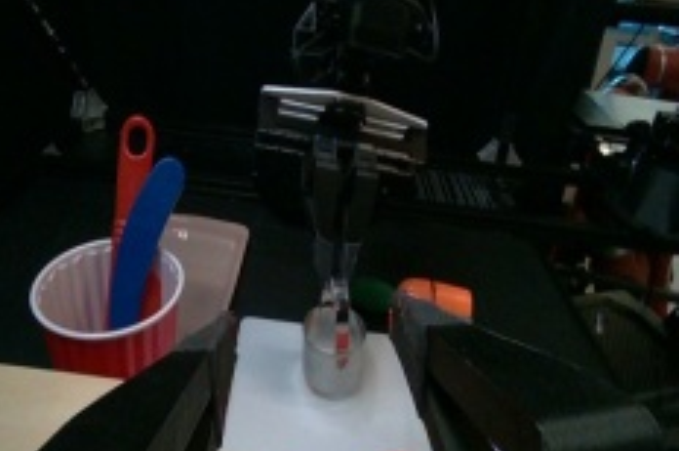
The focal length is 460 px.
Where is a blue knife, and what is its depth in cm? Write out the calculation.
Pixel: (147, 224)
Endpoints: (121, 236), (156, 248)
Apparent span = sqrt((156 - 121)**2 + (248 - 236)**2) = 37 px
Actual span ~ 2.6 cm
Depth = focal length * actual span / apparent span = 460 * 2.6 / 37 = 32.3 cm
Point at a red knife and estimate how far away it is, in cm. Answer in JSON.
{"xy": [127, 171], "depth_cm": 33.9}
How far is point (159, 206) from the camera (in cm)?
33.6
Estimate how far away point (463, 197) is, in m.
0.796
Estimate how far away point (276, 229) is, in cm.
62.6
